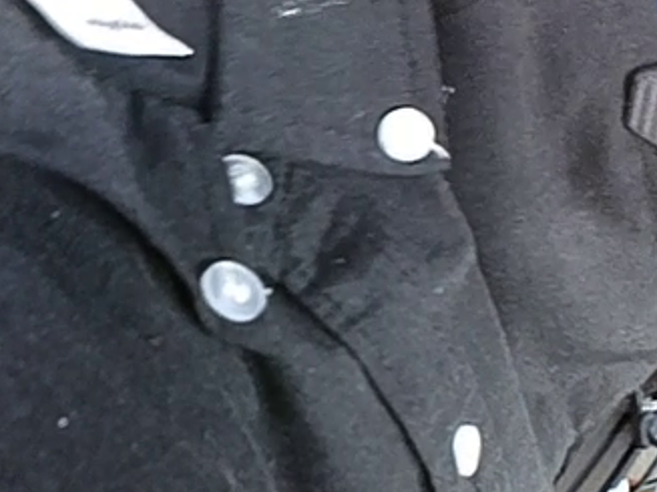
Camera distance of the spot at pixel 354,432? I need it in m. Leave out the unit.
0.128
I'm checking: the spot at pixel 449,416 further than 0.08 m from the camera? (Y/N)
Y
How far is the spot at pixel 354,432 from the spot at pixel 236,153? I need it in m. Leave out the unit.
0.060
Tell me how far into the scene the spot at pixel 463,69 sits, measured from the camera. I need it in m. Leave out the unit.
0.166
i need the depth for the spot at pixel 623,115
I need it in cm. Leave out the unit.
16.8
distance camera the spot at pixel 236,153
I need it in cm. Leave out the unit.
13.7
